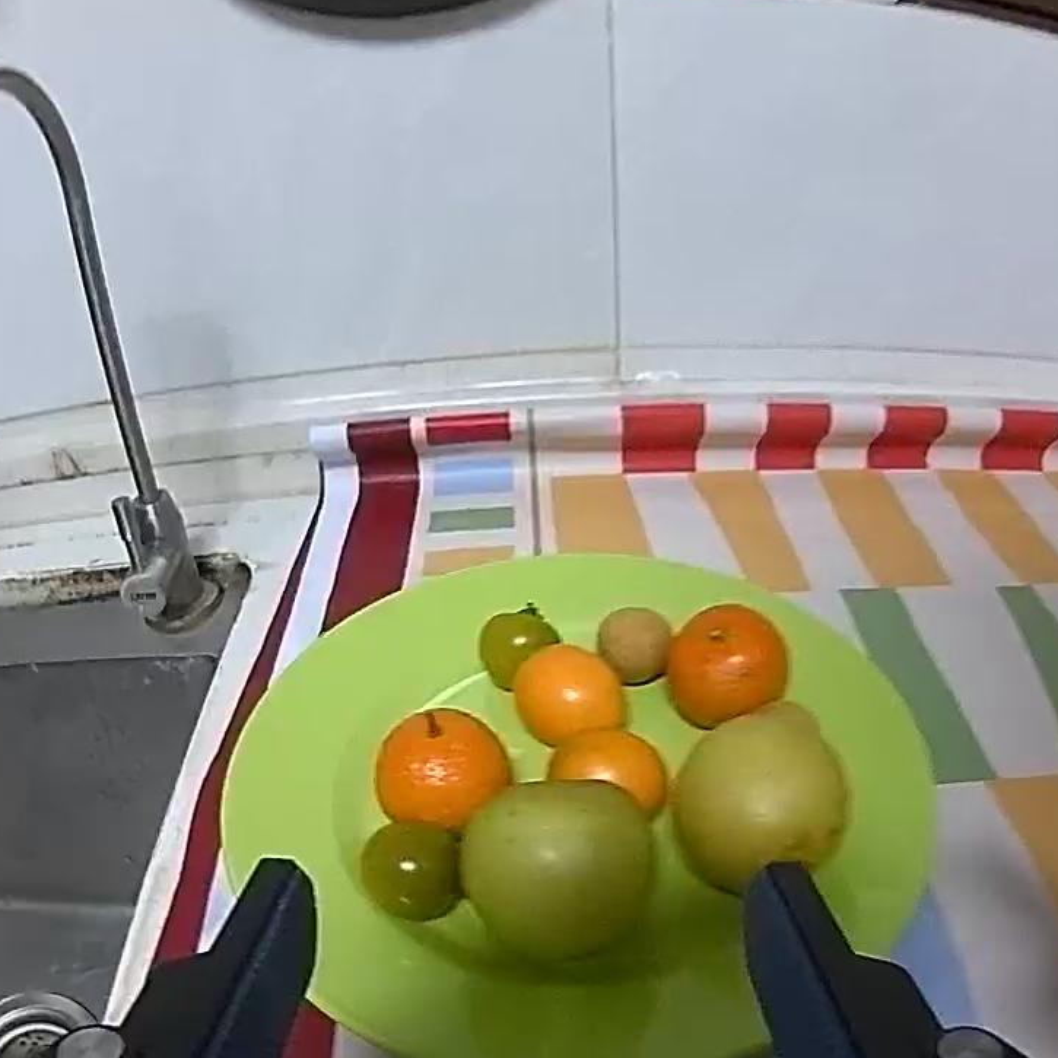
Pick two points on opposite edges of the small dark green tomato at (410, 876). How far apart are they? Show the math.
Actual span ≈ 2.7 cm
Opposite edges: (410, 822), (410, 920)
Span in the image = 920 − 822 = 98 px
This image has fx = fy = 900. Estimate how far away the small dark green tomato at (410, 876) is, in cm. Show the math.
Distance = focal length × actual span / span in the image = 900 × 2.7 / 98 = 24.8 cm
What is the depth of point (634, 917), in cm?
22.2
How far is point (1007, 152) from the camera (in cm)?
36.0
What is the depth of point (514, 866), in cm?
21.3
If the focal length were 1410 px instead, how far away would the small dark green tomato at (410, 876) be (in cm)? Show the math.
Distance = focal length × actual span / span in the image = 1410 × 2.7 / 98 = 38.8 cm
